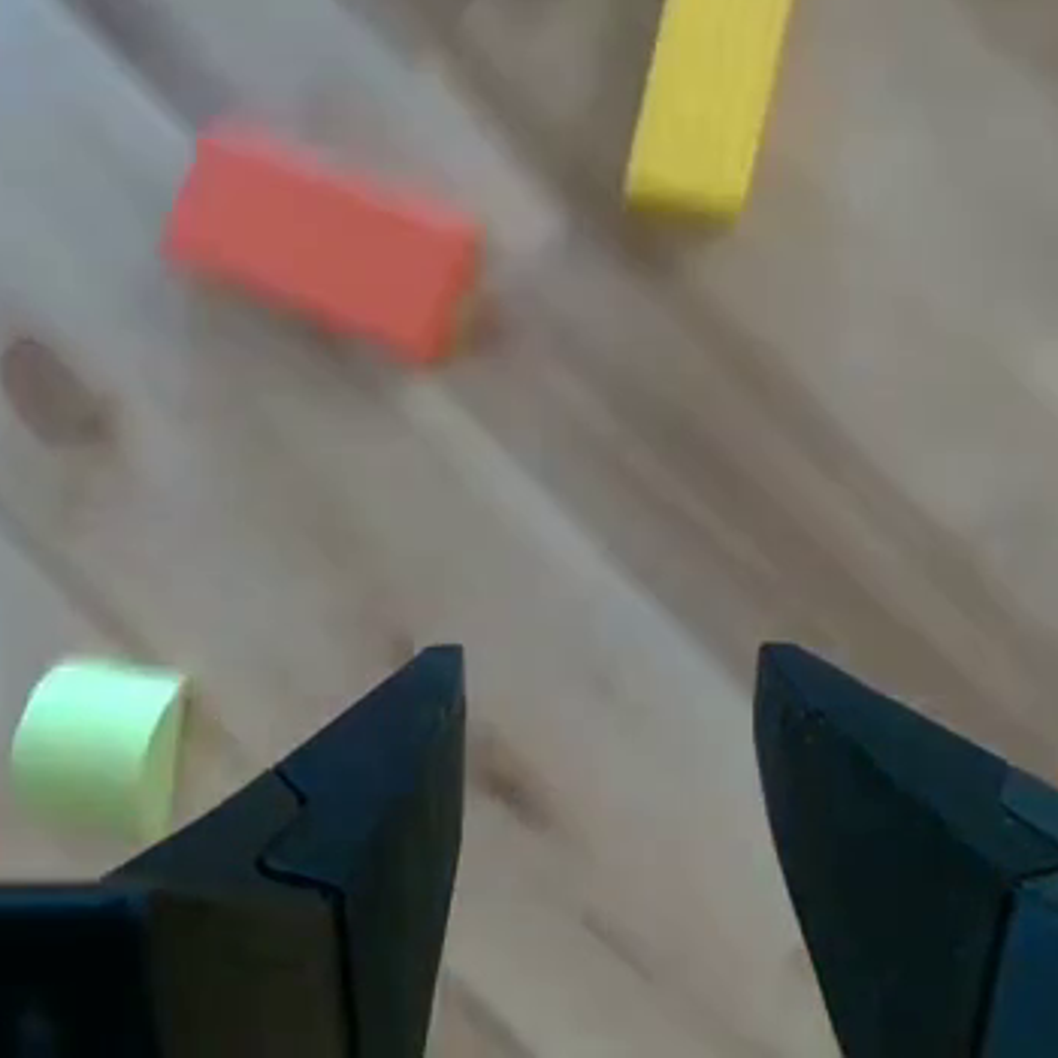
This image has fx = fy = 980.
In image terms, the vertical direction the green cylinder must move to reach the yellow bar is up.
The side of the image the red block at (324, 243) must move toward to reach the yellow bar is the right.
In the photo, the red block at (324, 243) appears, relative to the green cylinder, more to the right.
